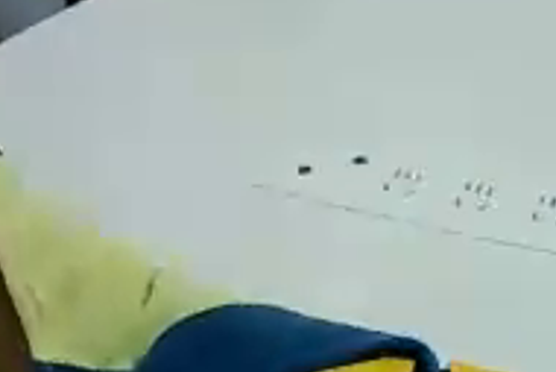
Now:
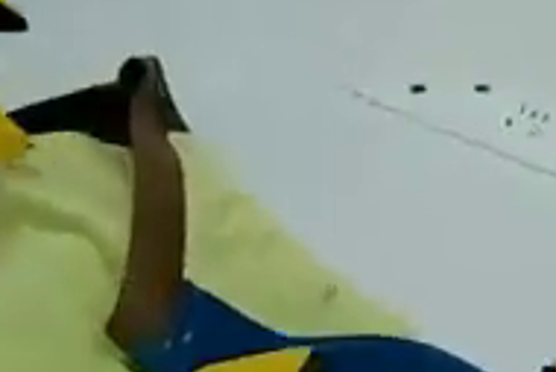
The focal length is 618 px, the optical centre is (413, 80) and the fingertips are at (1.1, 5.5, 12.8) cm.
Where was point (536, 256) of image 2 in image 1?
[423, 301]
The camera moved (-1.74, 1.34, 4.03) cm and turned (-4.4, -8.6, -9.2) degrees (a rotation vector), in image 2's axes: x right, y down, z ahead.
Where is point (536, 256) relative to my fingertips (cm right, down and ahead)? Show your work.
Same point in image 1: (423, 301)
Lens distortion: too large to triangulate
Estimated depth ≈ 22.5 cm
Right of the camera ≈ 4.7 cm
Down from the camera ≈ 6.7 cm
From the fingertips = (right, down, depth) − fingertips = (4.7, 6.7, 22.5) − (1.1, 5.5, 12.8) = (3.6, 1.2, 9.7) cm
Is that point where the fingertips would close? no
